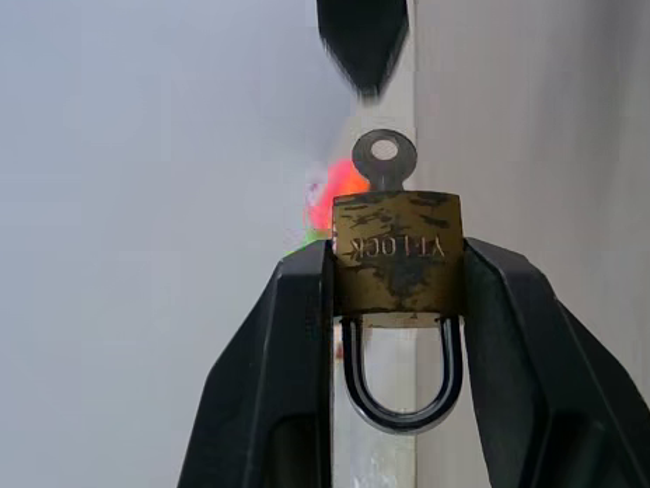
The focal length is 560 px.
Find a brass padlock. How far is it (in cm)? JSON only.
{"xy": [397, 255], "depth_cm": 8.8}
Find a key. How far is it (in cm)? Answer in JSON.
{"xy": [385, 154], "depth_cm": 11.2}
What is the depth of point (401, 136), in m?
0.111
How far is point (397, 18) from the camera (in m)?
0.162
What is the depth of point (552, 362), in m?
0.066
